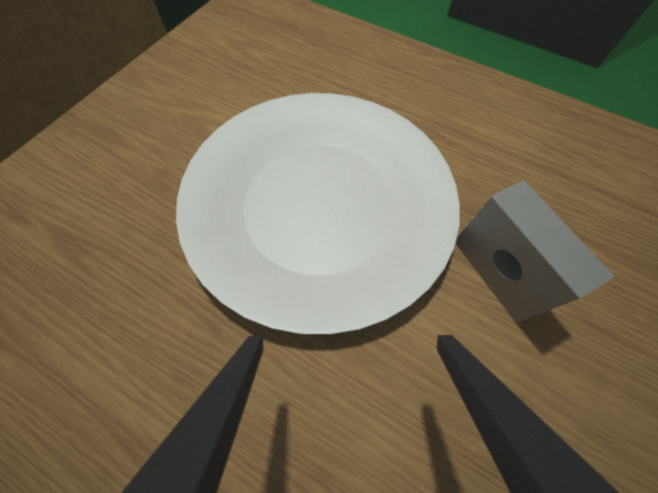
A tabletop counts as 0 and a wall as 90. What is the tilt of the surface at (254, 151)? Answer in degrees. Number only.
21

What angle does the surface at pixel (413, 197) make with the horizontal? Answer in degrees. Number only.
21

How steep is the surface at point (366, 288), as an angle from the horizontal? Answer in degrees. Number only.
24

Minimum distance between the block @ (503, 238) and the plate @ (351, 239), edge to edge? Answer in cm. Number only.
0.4

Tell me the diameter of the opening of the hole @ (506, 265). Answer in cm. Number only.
2.5

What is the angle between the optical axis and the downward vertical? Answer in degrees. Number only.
25

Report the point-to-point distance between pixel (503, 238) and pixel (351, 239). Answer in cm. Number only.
11.1

